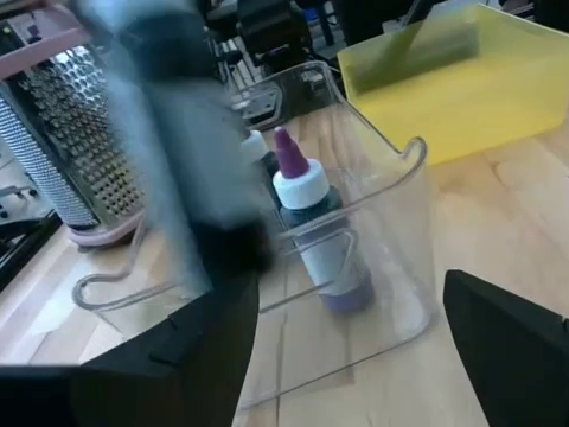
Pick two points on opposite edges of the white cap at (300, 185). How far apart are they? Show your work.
True size ~ 2.6 cm
Edges: (279, 195), (326, 175)
Size in the image = sqrt((326 - 279)**2 + (195 - 175)**2) = 51 px
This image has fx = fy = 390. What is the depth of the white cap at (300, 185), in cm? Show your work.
Distance = focal length * true size / size in the image = 390 * 2.6 / 51 = 19.9 cm
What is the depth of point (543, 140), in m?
0.32
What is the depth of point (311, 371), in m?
0.22
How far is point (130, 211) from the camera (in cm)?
41.7
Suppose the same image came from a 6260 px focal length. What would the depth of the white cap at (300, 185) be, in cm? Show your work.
Distance = focal length * true size / size in the image = 6260 * 2.6 / 51 = 319.1 cm
